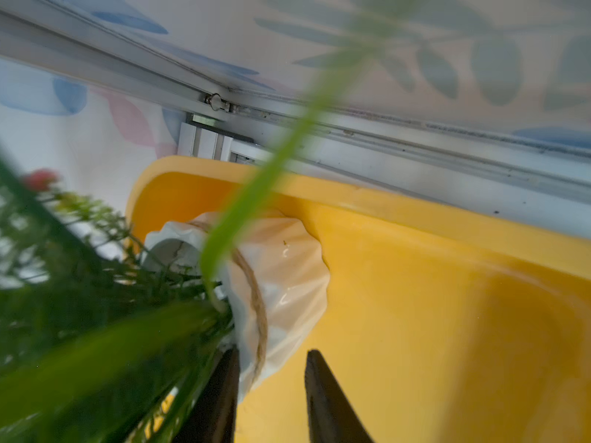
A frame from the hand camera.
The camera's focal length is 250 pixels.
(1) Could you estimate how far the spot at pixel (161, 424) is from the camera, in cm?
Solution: 7.4 cm
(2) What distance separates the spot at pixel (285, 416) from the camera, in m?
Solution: 0.166 m
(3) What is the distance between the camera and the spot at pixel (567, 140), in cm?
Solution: 11.1 cm
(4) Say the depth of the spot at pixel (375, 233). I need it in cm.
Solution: 13.1 cm
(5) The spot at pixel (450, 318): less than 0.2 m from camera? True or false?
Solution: true
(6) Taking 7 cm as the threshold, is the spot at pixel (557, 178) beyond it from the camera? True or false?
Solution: true
